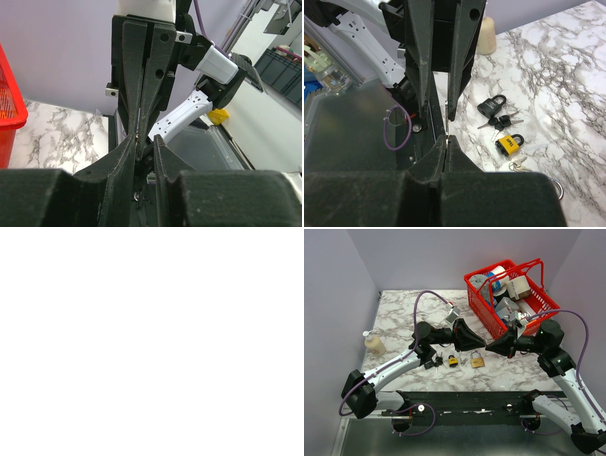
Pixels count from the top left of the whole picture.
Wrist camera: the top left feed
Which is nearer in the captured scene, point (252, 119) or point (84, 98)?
point (84, 98)

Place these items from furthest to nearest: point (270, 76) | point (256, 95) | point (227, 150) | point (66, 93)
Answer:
point (256, 95)
point (270, 76)
point (227, 150)
point (66, 93)

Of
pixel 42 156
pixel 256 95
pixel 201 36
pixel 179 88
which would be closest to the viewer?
pixel 201 36

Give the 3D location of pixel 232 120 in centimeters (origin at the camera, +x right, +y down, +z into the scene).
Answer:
(121.4, 6.9, 278.9)

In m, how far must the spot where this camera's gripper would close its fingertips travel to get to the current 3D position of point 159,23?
0.104

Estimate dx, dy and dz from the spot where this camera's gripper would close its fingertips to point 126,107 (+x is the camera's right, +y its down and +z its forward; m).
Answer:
(-0.020, -0.027, 0.041)

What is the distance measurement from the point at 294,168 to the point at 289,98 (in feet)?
2.521

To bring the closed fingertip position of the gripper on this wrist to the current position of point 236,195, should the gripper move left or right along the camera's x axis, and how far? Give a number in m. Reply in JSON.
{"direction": "right", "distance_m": 0.021}

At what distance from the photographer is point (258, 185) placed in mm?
32

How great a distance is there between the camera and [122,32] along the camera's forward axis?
0.172 meters

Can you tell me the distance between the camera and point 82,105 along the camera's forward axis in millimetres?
739

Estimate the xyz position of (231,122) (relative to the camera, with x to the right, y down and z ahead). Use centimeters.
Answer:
(120.2, 10.6, 281.3)

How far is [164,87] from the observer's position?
8.16 inches

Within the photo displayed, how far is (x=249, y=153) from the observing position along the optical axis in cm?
243.3

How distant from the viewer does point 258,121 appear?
2390 millimetres

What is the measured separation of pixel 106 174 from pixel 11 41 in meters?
0.679

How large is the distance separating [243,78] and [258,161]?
7.272 feet

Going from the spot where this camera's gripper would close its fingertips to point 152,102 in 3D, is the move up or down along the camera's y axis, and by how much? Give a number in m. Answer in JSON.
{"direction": "up", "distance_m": 0.031}

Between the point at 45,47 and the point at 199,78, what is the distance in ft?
1.850

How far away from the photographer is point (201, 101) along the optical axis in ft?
1.641

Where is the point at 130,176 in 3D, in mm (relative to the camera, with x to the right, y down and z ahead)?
(-13, 35, 106)

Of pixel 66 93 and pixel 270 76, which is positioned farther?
pixel 270 76

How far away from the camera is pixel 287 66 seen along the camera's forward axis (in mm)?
2138

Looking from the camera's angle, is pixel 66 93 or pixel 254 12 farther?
pixel 66 93

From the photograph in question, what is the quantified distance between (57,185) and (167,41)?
15.8cm

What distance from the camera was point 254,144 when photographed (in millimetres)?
2387

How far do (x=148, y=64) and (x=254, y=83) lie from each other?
616mm
